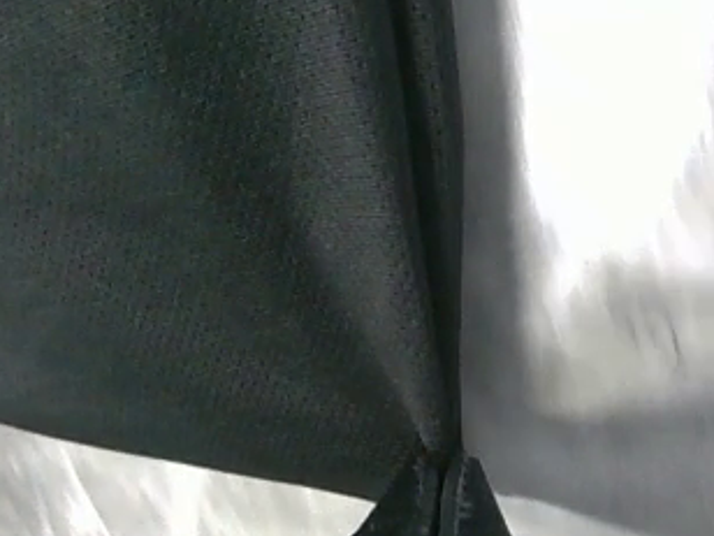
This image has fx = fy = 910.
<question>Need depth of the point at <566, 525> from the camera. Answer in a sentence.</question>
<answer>I'd estimate 0.144 m.</answer>
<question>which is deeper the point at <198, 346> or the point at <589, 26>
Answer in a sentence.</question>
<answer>I think the point at <198, 346>.</answer>
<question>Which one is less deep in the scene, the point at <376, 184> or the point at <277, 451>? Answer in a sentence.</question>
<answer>The point at <376, 184> is closer.</answer>
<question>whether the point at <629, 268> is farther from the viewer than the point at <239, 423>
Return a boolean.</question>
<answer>False</answer>
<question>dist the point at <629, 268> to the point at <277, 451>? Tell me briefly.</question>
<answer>Roughly 0.078 m.</answer>
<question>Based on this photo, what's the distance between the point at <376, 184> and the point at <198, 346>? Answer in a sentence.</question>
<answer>It's about 0.053 m.</answer>
